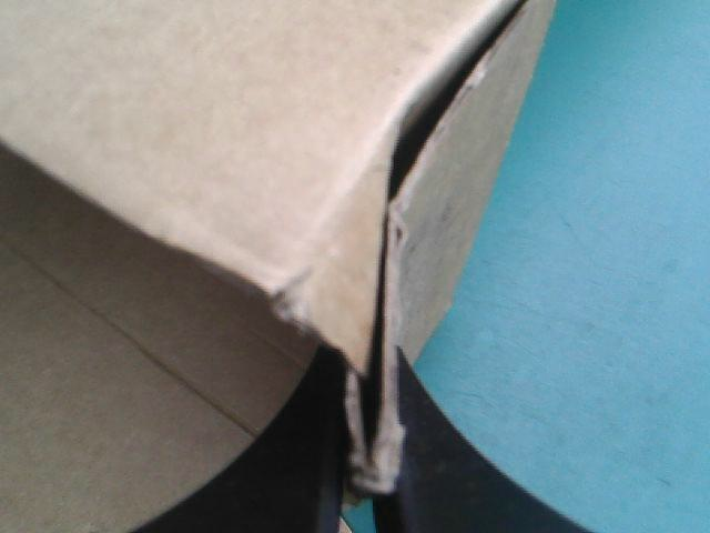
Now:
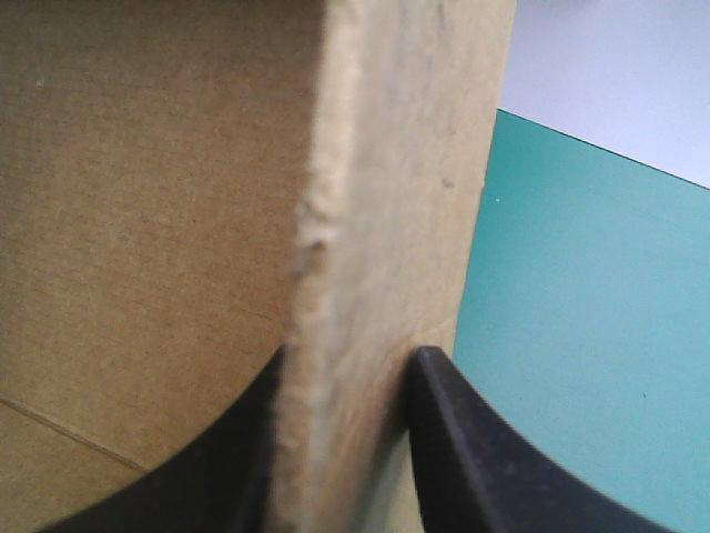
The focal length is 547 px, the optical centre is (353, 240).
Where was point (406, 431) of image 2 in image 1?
moved
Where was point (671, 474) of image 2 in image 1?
out of view
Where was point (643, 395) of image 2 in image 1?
out of view
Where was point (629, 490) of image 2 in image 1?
out of view
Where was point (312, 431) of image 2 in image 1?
moved
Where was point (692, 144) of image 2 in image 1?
out of view
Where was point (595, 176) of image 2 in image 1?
out of view
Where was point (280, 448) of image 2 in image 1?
on the gripper
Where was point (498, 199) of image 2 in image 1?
out of view
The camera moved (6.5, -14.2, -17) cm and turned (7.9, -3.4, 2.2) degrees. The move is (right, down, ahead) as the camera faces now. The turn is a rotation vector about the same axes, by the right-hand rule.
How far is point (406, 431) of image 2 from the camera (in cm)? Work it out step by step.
Same point in image 1: it moved, so can't triangulate
Depth by eye ~ 12.5 cm
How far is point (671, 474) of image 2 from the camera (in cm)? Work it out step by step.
Same point in image 1: out of view, so can't triangulate
Depth by eye ~ 39.2 cm
